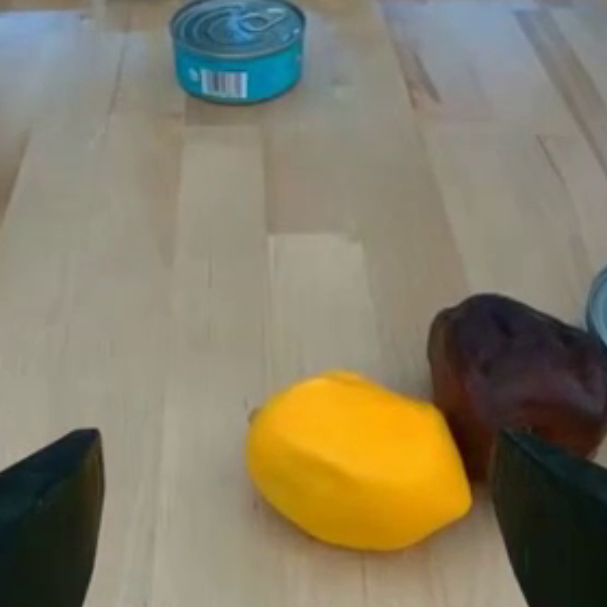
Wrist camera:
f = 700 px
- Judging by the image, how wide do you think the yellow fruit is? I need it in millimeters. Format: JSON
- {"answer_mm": 67}
